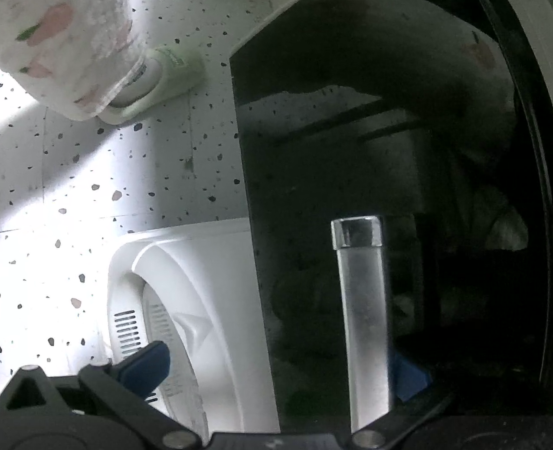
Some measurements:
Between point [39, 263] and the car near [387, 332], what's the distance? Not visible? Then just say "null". null
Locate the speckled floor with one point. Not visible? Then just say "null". [39, 193]
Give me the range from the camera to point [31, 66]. 21.9 cm
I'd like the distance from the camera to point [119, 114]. 52.3 cm
